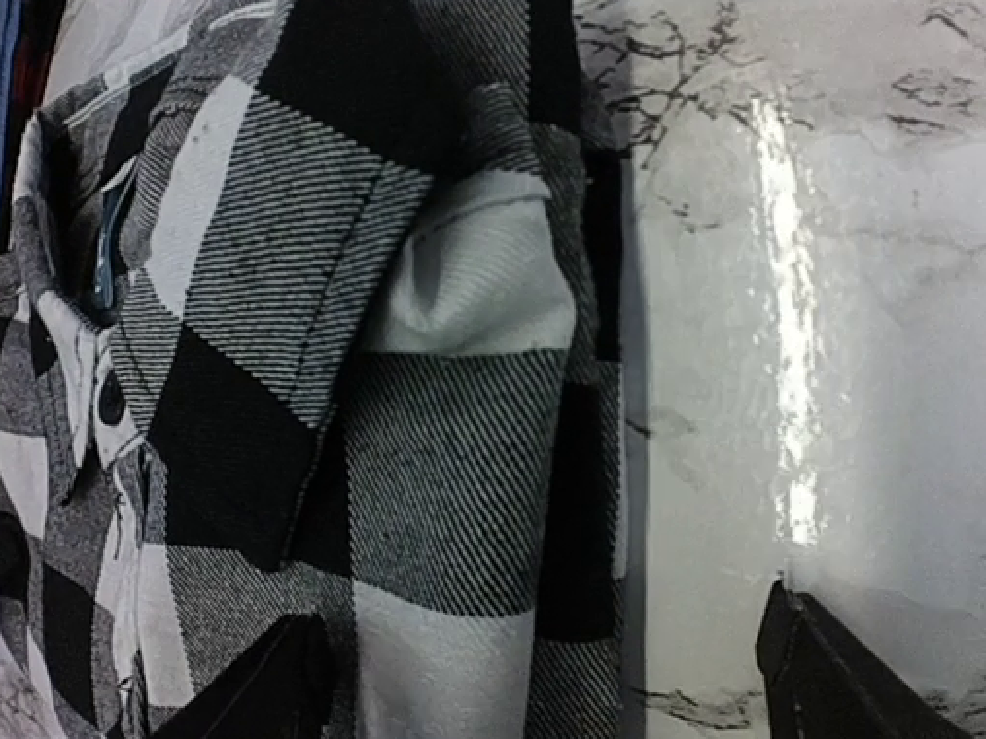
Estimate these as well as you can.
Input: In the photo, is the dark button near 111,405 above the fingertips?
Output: Yes.
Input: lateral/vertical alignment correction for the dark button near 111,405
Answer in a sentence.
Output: It needs 0.088 m to the left and 0.019 m up.
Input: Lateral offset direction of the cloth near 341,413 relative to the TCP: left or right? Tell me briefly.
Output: left
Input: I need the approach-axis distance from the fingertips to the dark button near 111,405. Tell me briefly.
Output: Roughly 0.037 m ahead of the tips.
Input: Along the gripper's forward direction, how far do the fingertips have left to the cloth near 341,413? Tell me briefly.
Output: 0.017 m ahead.
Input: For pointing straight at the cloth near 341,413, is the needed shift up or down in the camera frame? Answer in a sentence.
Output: It's up.
